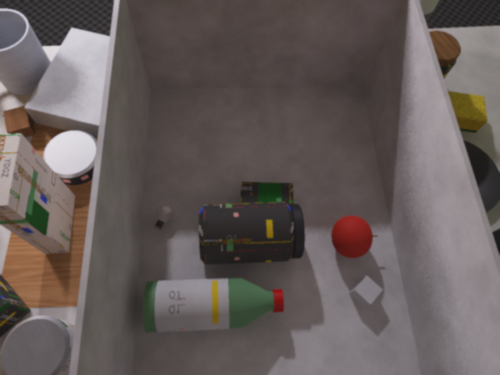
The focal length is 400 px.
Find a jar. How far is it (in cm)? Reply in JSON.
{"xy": [251, 233], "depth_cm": 53.5}
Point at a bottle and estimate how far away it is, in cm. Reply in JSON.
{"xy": [205, 304], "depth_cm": 51.0}
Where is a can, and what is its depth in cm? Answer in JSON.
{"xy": [38, 348], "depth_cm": 44.2}
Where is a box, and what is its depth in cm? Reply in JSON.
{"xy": [33, 197], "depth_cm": 49.2}
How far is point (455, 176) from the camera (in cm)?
45.8
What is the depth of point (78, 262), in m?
0.59
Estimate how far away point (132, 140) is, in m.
0.57
